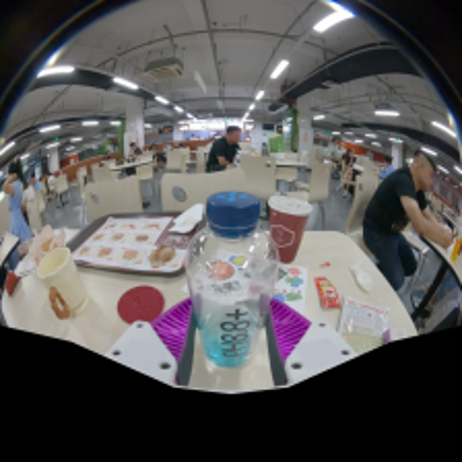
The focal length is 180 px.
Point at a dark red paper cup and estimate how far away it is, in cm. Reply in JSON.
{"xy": [289, 223], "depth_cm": 32.6}
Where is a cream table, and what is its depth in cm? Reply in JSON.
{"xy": [124, 279], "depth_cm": 31.1}
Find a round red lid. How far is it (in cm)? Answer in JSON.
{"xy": [141, 304], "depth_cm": 26.1}
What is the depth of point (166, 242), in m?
0.429
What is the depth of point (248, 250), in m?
0.090
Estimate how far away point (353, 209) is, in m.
1.048
